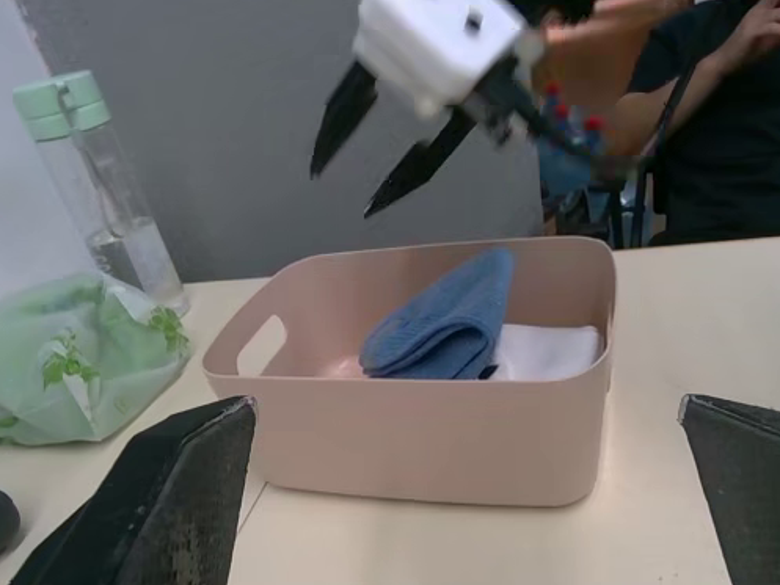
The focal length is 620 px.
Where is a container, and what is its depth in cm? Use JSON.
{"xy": [63, 112], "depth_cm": 55.5}
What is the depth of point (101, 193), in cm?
60.4
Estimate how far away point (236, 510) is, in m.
0.092
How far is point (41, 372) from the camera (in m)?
0.500
